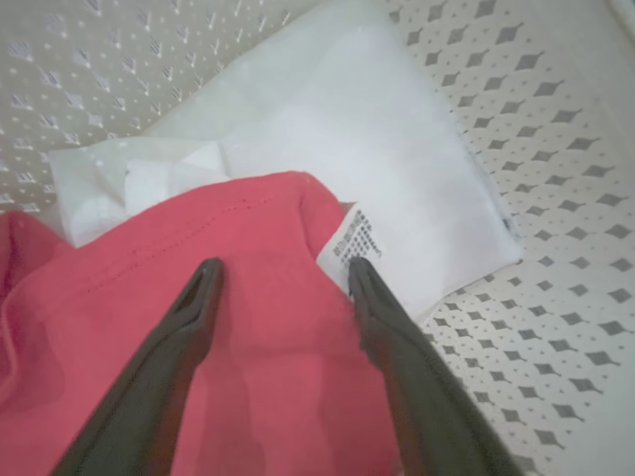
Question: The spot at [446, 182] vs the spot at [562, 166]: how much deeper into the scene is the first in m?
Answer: 0.047

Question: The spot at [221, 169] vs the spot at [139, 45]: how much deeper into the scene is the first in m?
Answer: 0.045

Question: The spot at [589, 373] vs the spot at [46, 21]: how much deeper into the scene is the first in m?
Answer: 0.050

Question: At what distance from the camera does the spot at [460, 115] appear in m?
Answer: 0.156

